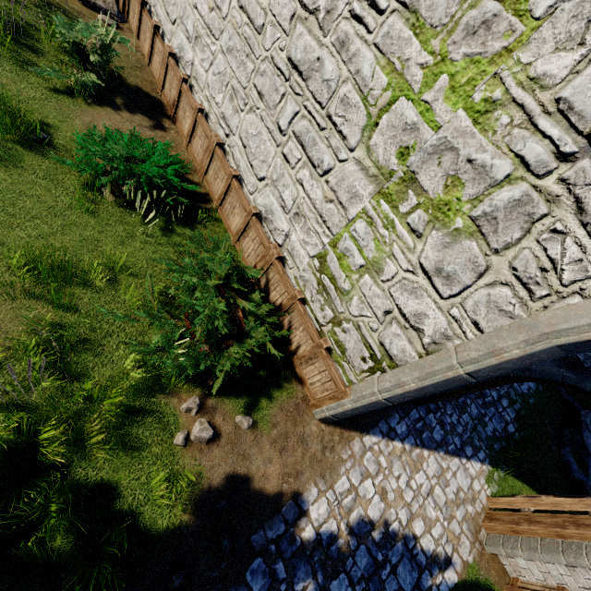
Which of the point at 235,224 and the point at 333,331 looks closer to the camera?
the point at 333,331

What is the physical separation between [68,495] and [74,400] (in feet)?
3.61

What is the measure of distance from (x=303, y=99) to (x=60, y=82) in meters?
5.66

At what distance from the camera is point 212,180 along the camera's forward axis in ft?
22.8

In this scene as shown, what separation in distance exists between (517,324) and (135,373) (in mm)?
5062

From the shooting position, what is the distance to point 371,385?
15.3 ft

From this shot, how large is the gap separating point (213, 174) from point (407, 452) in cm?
766

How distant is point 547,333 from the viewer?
9.37ft

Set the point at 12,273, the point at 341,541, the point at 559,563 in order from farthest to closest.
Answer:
the point at 559,563, the point at 341,541, the point at 12,273

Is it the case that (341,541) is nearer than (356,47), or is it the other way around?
(356,47)

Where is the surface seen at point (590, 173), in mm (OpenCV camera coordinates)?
(2596, -1076, 2600)

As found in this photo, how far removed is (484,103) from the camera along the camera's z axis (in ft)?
10.0

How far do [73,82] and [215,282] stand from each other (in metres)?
5.79

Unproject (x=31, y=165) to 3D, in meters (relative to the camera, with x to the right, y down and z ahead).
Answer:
(-4.66, -2.29, 5.22)

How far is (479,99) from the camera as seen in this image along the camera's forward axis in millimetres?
3070

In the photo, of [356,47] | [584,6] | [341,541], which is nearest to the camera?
[584,6]

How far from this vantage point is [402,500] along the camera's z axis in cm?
586

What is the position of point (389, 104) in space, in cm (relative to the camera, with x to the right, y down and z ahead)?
(120, -245, 379)

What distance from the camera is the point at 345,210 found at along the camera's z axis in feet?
15.1

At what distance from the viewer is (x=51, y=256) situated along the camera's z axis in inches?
181

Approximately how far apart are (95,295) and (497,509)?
9852mm

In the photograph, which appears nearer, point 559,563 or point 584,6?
point 584,6

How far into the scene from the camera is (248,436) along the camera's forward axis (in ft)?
16.2
